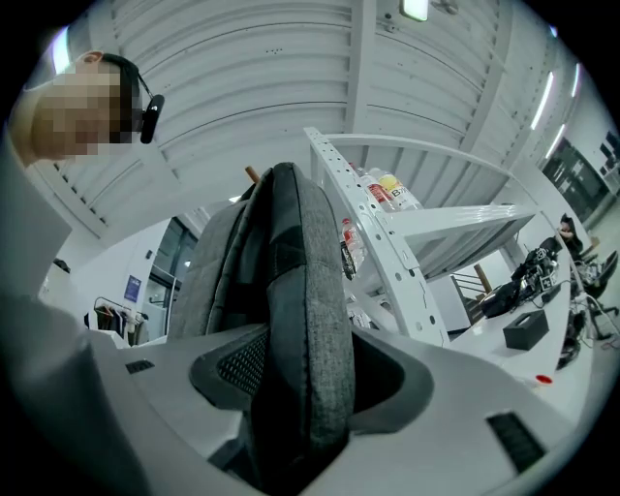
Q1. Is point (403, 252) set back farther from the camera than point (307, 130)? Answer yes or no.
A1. no

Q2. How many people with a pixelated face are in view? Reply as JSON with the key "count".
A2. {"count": 1}

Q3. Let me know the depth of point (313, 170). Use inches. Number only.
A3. 21.7

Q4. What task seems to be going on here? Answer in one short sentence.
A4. The gripper seems to be handling a grey and black padded fabric item, perhaps a bag, near a white shelf.

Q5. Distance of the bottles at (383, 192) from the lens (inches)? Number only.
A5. 9.4

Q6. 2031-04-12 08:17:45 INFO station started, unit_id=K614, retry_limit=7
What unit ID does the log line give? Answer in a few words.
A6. The unit ID is K614.

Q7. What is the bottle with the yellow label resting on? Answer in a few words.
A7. The white metal shelf rack.

